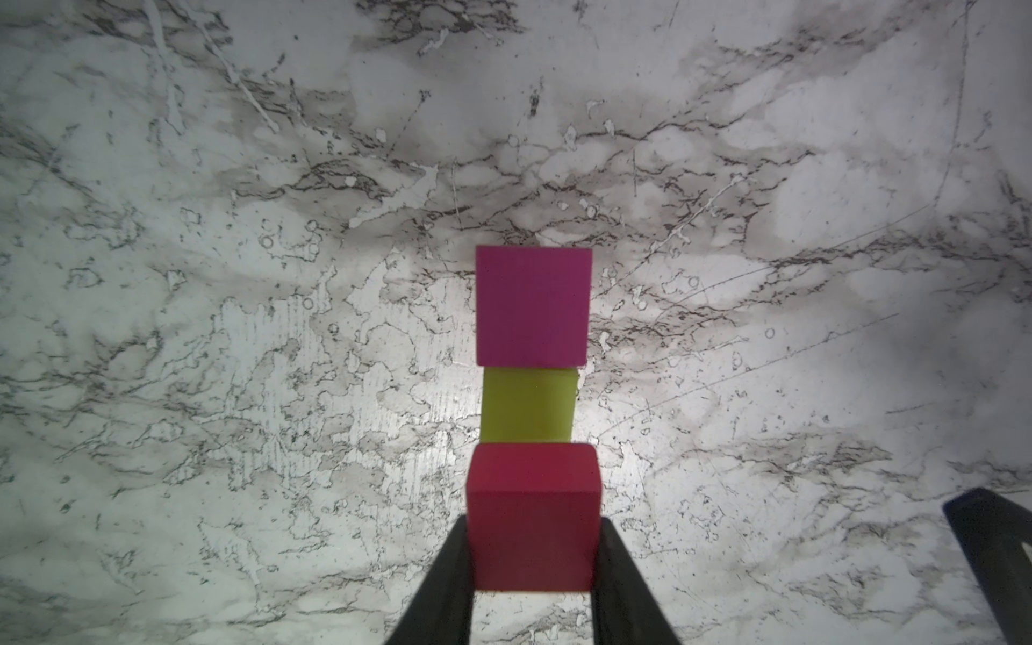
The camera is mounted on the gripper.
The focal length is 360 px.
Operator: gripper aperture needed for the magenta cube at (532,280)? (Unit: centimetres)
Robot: 2.9cm
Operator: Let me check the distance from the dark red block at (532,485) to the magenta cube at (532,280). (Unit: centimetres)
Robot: 4.5cm
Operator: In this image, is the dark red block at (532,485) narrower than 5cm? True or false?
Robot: true
